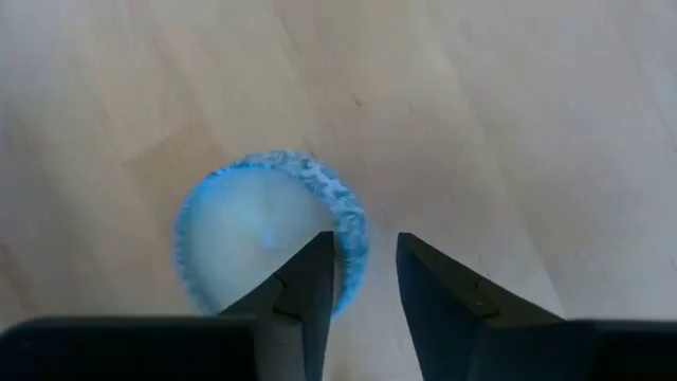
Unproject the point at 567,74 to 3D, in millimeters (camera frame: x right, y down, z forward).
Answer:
(73, -37, 109)

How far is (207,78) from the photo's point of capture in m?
0.140

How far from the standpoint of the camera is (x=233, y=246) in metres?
0.112

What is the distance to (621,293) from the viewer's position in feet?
0.374

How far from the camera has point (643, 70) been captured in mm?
103

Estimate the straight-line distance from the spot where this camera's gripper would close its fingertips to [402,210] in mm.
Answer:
26

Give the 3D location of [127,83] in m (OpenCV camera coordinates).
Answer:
(-0.092, -0.047, 0.150)

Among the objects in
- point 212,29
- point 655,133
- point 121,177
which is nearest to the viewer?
point 655,133

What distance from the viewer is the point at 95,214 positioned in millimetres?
166

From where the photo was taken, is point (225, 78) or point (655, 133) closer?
point (655, 133)

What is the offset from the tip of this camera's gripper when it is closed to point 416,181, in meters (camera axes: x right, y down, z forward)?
(0.018, -0.022, 0.016)

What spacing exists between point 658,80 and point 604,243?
52 millimetres

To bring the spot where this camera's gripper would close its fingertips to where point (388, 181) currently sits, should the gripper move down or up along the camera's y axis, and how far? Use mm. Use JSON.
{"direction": "up", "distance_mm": 22}

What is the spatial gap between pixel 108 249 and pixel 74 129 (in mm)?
59

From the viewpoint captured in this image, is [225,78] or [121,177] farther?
[121,177]

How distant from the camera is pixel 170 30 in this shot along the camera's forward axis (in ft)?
0.462

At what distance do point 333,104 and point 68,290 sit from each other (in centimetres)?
17.0

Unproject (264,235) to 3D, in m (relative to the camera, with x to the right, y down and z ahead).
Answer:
(-0.023, 0.014, 0.109)

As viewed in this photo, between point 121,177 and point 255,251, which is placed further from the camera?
point 121,177

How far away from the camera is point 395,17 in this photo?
119mm

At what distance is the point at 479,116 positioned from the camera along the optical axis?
117 millimetres

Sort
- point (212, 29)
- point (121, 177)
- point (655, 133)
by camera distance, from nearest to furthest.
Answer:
point (655, 133) < point (212, 29) < point (121, 177)

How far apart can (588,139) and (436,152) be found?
0.156 feet

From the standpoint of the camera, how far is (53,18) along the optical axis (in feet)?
0.508

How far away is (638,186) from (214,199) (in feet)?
0.440

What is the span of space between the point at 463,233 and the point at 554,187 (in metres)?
0.033

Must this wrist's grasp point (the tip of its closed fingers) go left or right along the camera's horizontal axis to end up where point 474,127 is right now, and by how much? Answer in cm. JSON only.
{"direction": "right", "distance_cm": 3.7}
